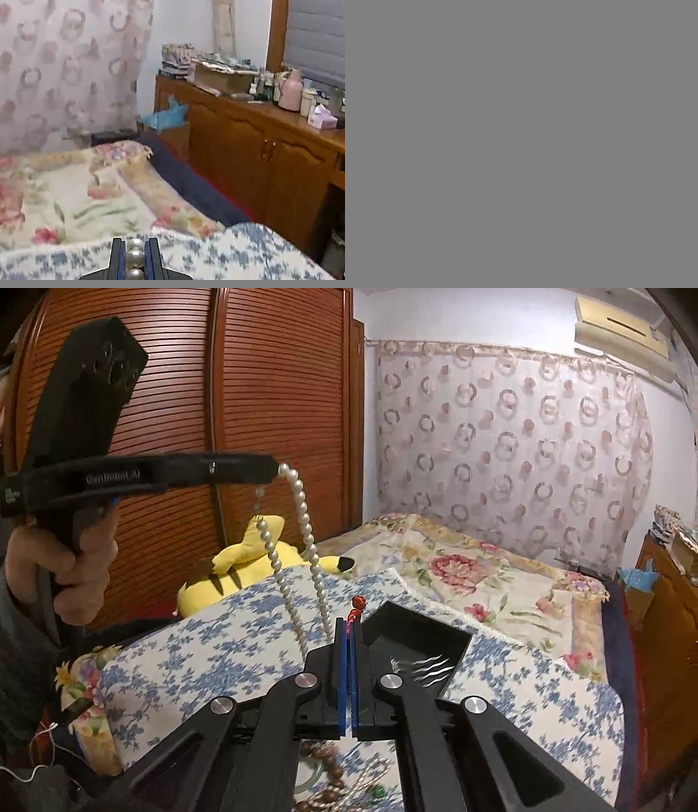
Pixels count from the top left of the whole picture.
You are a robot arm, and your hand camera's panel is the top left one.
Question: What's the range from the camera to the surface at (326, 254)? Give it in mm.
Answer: That's 1530 millimeters.

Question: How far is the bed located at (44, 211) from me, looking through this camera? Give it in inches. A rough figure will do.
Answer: About 40 inches from the camera.

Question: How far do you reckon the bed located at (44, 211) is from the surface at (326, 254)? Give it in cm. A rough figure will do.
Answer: It's about 148 centimeters.

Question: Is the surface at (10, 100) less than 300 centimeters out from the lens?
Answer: Yes.

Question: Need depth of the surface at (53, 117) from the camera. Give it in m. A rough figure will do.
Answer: Roughly 2.07 meters from the viewpoint.

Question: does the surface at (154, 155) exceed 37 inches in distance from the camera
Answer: Yes.

